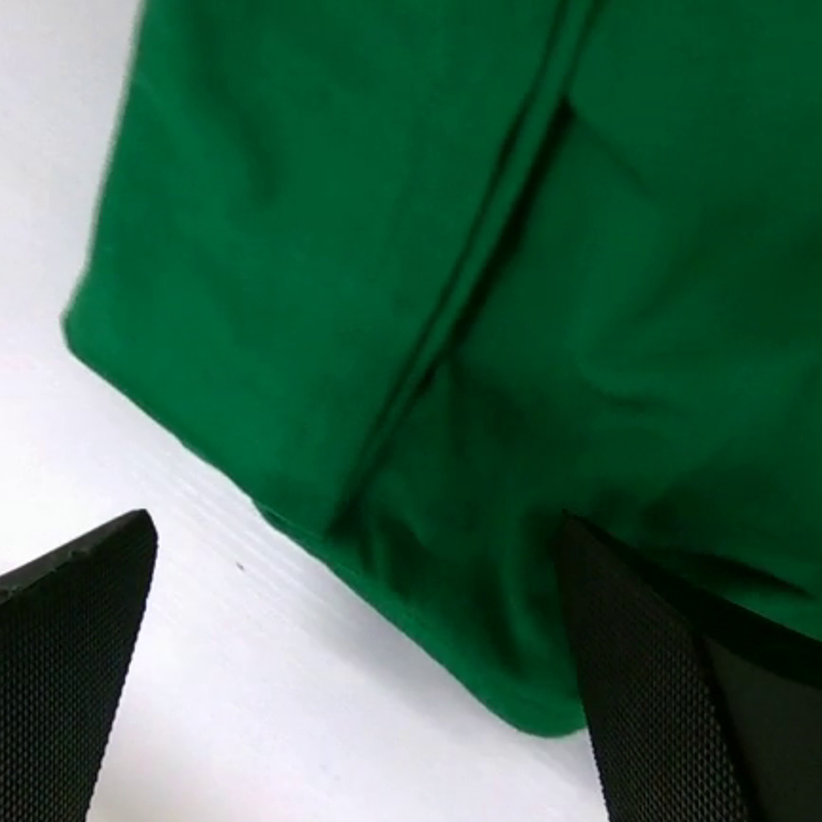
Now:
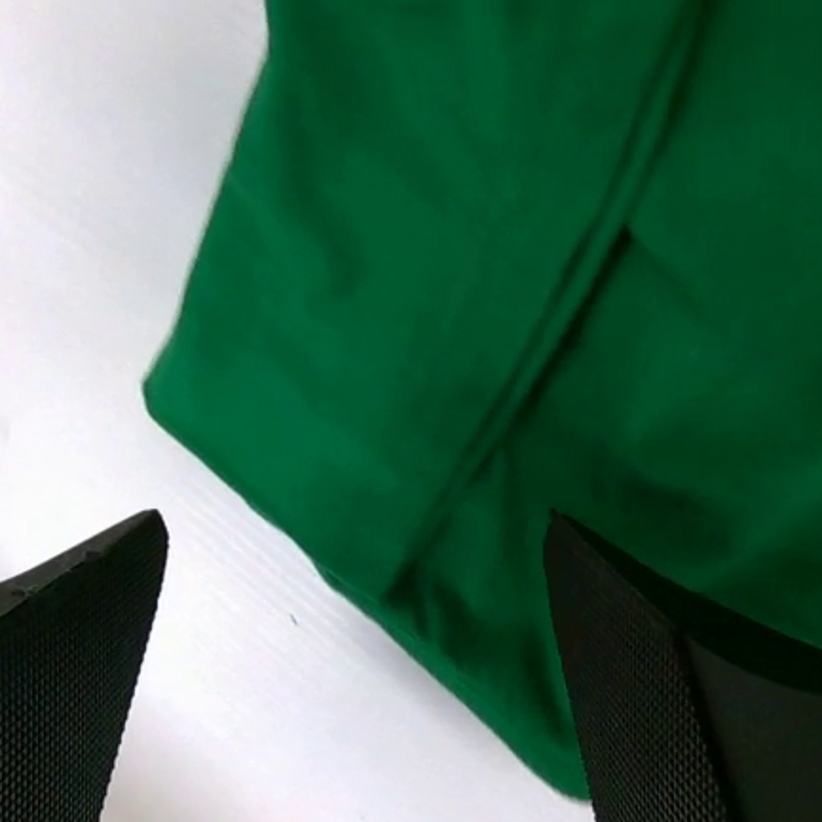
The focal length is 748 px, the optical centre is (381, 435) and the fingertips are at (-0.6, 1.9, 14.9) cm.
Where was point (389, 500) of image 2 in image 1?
[326, 428]
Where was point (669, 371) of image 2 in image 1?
[618, 260]
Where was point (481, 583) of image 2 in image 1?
[426, 509]
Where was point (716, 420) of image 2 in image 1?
[671, 312]
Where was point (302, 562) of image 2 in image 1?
[242, 502]
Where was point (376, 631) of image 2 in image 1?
[323, 570]
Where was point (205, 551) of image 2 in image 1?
[145, 498]
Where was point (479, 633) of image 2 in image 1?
[425, 562]
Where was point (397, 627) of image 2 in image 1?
[341, 564]
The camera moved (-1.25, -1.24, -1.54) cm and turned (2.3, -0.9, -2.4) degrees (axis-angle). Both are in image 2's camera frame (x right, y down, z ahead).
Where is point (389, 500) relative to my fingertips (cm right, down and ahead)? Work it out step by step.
Same point in image 1: (326, 428)
Lens distortion: small
With the camera's turn undone = (326, 428) rotated by (-2.3, 0.9, 2.4) degrees = (337, 456)
Parallax in x = 337 - 389 = -52 px
Pixels from centre = 337 - 381 = -44 px
Depth = (focal length × move right - pixels from centre × move ahead) / parallax = (748 × (-1.25) - (-44) × (-1.54)) / (-52) = (-935 - 67.76) / (-52) = -1002.76 / (-52) = 19.3 cm
Right of the camera = (x - centre x) × depth / focal length = (389 - 381) × 19.3 / 748 = 0.2 cm
Down from the camera = (y - centre y) × depth / focal length = (500 - 435) × 19.3 / 748 = 1.7 cm
From the fingertips = (right, down, depth) - fingertips = (0.2, 1.7, 19.3) - (-0.6, 1.9, 14.9) = (0.8, -0.2, 4.4) cm
Would closing now pinch that exact spot? no
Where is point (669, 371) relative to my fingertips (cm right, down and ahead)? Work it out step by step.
Same point in image 1: (618, 260)
Lens distortion: small
With the camera's turn undone = (618, 260) rotated by (-2.3, 0.9, 2.4) degrees = (635, 301)
Parallax in y = 301 - 371 = -70 px
Pixels from centre = 301 - 435 = -134 px
Depth = (focal length × move down - pixels from centre × move ahead) / parallax = (748 × (-1.24) - (-134) × (-1.54)) / (-70) = (-927.52 - 206.36) / (-70) = -1133.88 / (-70) = 16.2 cm
Right of the camera = (x - centre x) × depth / focal length = (669 - 381) × 16.2 / 748 = 6.2 cm
Down from the camera = (y - centre y) × depth / focal length = (371 - 435) × 16.2 / 748 = -1.4 cm
From the fingertips = (right, down, depth) - fingertips = (6.2, -1.4, 16.2) - (-0.6, 1.9, 14.9) = (6.8, -3.3, 1.3) cm
Would closing now pinch that exact spot? no
